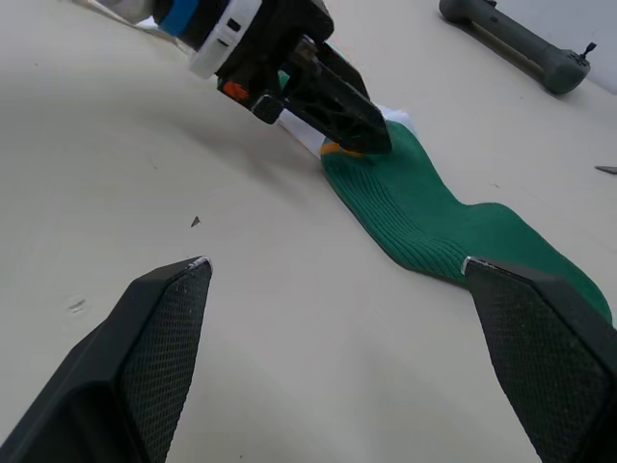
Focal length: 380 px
pixel [48, 309] range from camera (centimetres): 13
nearer of pixel [384, 231] and pixel [153, 368]: pixel [153, 368]
camera-nearest of pixel [542, 434] and pixel [272, 162]: pixel [542, 434]
measured depth of pixel [553, 250] (centimetres): 22
pixel [440, 226] observed depth (centimetres): 21
Euclidean pixel [542, 434]–pixel [553, 250] (centimetres): 18
